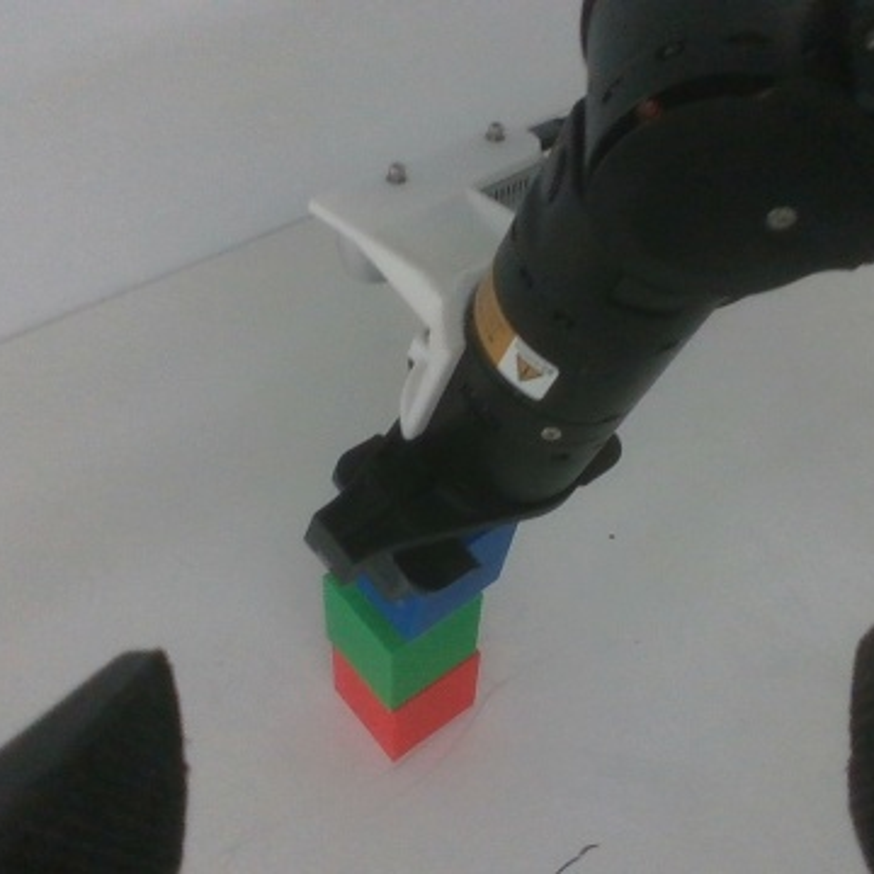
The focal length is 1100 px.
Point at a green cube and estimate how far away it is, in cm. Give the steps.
Pixel: (396, 663)
Opposite edges: (329, 638), (466, 655)
Size in pixels = √((466 - 329)² + (655 - 638)²) = 138 px
Physical size ≈ 6.3 cm
Depth = focal length × physical size / size in pixels = 1100 × 6.3 / 138 = 50.2 cm
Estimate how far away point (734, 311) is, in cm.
78.5
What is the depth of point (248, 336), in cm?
73.9
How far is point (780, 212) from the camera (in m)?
0.223
